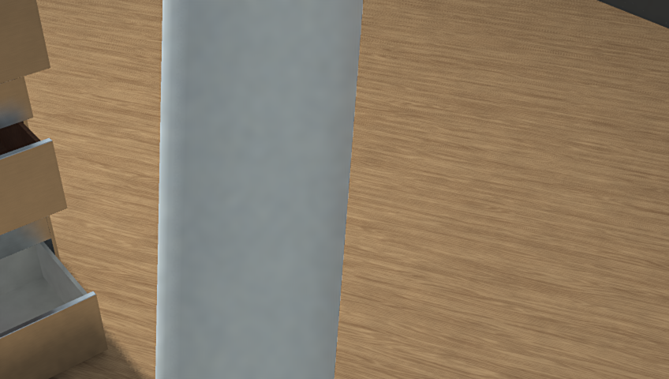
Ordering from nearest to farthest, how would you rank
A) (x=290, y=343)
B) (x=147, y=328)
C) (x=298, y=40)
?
(x=298, y=40) < (x=290, y=343) < (x=147, y=328)

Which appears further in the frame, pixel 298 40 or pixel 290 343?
pixel 290 343

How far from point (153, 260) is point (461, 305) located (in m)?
0.675

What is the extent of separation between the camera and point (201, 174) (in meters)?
0.240

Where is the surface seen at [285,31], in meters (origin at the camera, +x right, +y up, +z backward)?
(-0.012, 0.039, -0.229)

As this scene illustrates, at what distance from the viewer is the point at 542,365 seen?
5.728 ft

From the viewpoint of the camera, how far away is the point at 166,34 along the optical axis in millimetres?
245

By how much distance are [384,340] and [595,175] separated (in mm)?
783

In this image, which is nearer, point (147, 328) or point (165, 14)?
point (165, 14)

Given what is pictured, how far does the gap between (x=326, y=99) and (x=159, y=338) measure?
0.088 metres

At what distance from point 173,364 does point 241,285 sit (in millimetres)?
36

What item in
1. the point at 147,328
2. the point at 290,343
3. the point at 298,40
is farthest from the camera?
the point at 147,328

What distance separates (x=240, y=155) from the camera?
9.29 inches

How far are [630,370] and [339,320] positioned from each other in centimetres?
56.6

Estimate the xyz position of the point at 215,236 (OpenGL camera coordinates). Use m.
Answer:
(-0.031, -0.012, -0.243)

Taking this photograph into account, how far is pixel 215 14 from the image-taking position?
0.750ft

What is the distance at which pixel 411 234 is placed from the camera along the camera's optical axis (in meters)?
2.078

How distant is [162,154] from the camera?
0.256 metres

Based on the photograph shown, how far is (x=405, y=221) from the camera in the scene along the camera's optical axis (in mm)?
2117

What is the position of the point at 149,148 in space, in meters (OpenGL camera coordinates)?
(-0.480, 0.105, -2.381)

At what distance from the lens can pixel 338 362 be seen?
1758mm

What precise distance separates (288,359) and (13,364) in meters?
1.529
